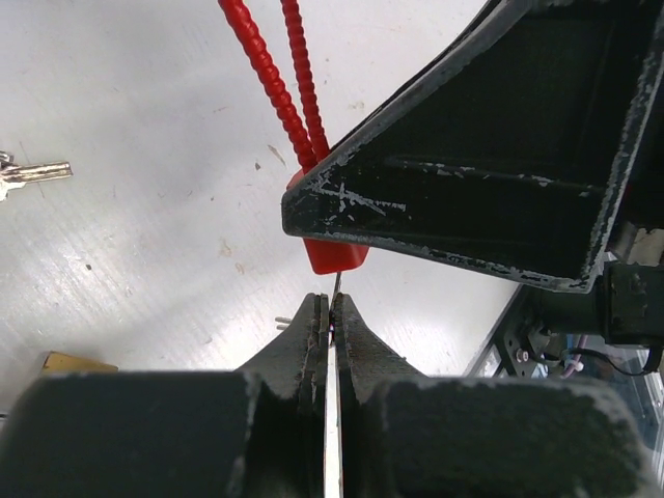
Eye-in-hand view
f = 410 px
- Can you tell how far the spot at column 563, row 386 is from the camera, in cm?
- 3.3 centimetres.
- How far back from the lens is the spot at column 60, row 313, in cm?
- 16.7 centimetres.
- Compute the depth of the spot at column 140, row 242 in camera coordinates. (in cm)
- 19.1 centimetres.
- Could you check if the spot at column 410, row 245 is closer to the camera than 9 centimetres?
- Nope.
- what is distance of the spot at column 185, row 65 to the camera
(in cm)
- 21.2 centimetres.
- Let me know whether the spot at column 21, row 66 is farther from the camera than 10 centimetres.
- Yep.
